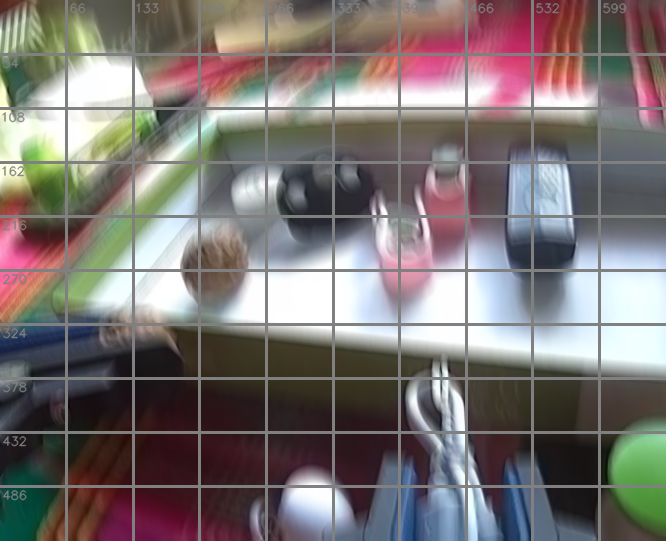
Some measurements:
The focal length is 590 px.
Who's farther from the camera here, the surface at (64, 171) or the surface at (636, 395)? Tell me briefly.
The surface at (64, 171).
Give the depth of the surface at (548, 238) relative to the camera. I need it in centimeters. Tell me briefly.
20.7 cm, roughly.
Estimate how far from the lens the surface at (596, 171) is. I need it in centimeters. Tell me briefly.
Close to 25.3 cm.
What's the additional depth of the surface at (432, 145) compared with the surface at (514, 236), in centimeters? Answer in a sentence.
It's 7.0 cm deeper.
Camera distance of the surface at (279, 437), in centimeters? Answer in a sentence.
I'd estimate 19.5 cm.
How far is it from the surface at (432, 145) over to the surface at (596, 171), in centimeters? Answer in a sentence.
I'd say 8.1 cm.
